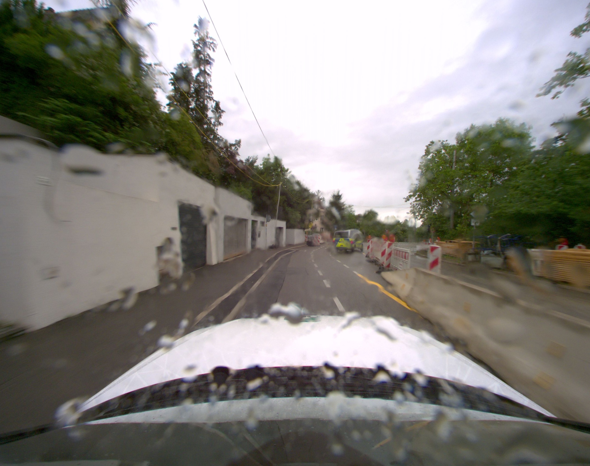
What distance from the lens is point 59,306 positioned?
333 centimetres

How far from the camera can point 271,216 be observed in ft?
69.6

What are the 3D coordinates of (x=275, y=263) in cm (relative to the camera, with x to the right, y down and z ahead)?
(-119, 158, 1112)

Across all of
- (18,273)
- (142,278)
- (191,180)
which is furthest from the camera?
(191,180)

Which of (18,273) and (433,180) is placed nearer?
(18,273)

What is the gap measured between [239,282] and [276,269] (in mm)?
2817

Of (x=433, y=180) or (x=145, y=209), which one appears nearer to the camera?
(x=145, y=209)

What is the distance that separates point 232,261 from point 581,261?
1283 centimetres

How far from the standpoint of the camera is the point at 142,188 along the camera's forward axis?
19.7 ft

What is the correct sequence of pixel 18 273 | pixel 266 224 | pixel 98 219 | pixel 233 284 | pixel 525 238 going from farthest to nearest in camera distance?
pixel 266 224
pixel 525 238
pixel 233 284
pixel 98 219
pixel 18 273

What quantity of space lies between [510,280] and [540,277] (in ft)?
3.08

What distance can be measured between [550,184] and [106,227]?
1581cm

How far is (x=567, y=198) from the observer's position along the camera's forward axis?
28.2ft

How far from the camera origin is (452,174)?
19.2 meters

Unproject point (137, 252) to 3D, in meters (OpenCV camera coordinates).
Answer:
(-3.69, 0.46, 5.03)

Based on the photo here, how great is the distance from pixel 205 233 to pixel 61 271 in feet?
19.6

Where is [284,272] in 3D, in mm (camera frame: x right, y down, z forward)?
(-565, 1596, 8701)

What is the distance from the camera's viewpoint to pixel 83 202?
12.7 ft

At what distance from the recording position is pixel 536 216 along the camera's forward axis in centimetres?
975

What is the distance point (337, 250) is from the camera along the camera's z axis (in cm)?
1907

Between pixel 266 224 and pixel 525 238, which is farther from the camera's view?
pixel 266 224

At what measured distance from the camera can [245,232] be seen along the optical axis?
14786mm

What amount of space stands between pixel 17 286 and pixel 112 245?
1.47m
